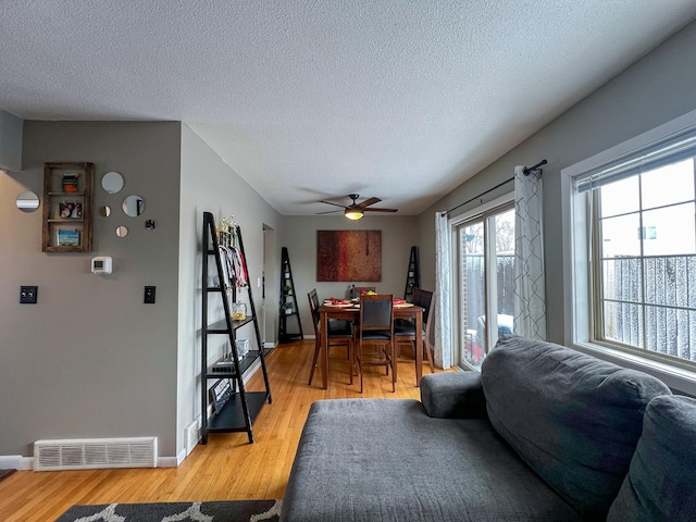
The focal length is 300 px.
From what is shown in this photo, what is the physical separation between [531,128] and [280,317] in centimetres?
446

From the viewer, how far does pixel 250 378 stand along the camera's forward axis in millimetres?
3496

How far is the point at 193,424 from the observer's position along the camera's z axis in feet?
7.14

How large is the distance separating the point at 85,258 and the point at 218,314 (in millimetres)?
1017

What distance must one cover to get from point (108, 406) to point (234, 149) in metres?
2.05

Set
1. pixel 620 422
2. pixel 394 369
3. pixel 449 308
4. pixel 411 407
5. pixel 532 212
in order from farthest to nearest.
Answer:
pixel 449 308 > pixel 394 369 > pixel 532 212 > pixel 411 407 > pixel 620 422

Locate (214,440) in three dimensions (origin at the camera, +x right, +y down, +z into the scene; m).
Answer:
(-1.00, 1.35, 2.27)

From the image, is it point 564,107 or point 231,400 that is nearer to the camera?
point 564,107

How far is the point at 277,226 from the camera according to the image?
521 cm

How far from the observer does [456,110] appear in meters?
1.90

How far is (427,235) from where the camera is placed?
486cm

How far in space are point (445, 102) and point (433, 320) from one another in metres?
3.27

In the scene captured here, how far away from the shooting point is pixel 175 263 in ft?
6.63

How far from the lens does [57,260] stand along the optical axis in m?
1.98

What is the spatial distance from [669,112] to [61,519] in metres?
3.44

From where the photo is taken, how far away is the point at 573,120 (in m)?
1.82

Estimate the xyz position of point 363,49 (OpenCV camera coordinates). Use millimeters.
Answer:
(71, -956, 1370)

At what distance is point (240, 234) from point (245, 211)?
1.69 ft

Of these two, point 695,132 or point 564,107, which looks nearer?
point 695,132

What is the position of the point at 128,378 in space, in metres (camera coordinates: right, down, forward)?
(-1.44, 0.77, 1.99)

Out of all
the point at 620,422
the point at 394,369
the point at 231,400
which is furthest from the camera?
the point at 394,369

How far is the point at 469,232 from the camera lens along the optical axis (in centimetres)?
369
